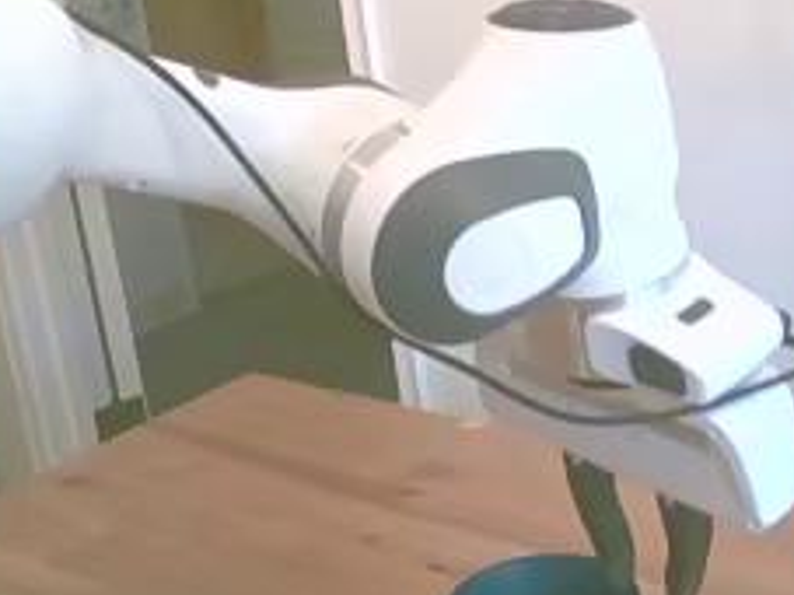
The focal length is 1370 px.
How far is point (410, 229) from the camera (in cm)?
56.5
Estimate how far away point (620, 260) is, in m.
0.636
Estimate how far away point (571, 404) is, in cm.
72.2
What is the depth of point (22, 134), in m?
0.464
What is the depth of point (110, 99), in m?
0.584
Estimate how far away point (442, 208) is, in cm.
56.5
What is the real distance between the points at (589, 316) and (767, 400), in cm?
9.2
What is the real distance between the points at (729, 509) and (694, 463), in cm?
2.7
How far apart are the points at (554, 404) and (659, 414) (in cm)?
7.6
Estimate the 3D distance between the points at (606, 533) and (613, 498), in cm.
2.2
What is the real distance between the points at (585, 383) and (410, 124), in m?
0.170
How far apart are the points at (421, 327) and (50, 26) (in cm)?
20.0
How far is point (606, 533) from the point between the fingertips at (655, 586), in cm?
4.3
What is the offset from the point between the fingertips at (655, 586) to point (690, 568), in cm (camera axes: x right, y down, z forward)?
1.3, -1.9, -3.7
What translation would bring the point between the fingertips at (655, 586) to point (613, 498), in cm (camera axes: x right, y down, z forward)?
-2.5, -5.2, -1.2
